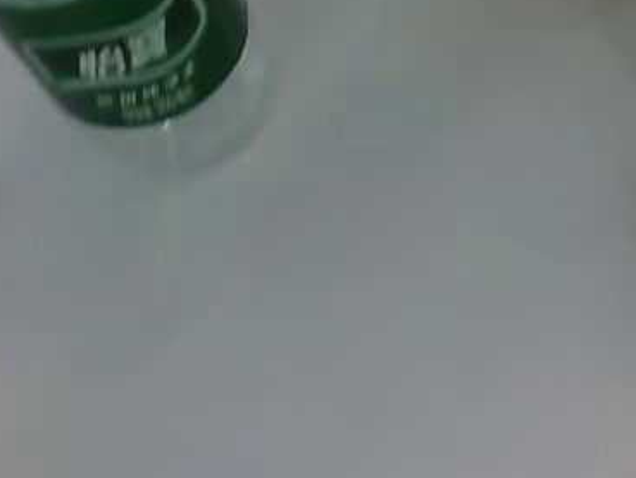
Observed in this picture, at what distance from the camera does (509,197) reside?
27.0cm

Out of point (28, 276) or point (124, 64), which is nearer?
point (124, 64)

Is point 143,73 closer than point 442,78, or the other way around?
point 143,73

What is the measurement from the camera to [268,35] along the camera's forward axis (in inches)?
12.18

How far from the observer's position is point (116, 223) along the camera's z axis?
0.952 feet

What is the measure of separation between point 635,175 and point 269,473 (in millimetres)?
119

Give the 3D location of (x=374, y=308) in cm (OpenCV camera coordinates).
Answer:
(1.4, 1.8, 26.3)

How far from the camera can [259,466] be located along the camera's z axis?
0.25 meters

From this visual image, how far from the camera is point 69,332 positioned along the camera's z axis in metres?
0.28

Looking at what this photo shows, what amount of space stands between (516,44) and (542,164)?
1.55 inches

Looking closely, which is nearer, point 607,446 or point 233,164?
point 607,446

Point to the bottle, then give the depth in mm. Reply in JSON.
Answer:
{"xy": [123, 14], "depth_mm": 224}

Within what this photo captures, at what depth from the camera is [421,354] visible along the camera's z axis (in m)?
0.26

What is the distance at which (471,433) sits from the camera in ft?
0.80

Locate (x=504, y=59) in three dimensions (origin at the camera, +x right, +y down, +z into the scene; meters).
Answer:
(0.052, -0.050, 0.289)

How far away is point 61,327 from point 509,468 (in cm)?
12.3

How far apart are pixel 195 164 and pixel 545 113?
0.10 meters

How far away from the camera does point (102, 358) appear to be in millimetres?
273
